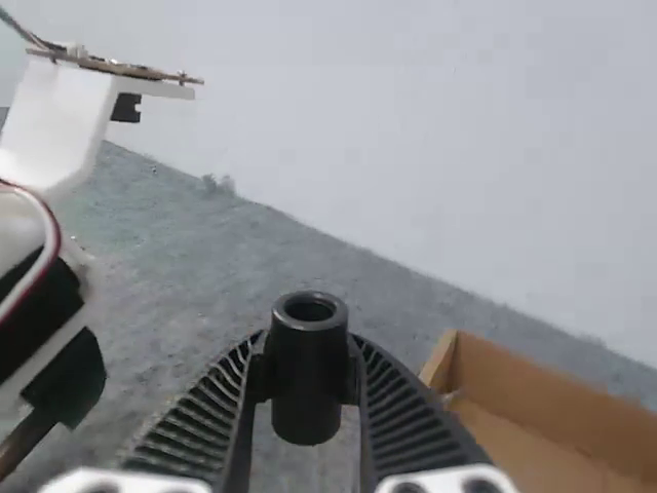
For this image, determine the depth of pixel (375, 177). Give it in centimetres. About 45.1 cm
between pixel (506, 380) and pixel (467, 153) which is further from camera Pixel (467, 153)
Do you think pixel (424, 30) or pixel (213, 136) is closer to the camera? Pixel (424, 30)
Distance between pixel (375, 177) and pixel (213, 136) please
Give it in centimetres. About 19.0 cm
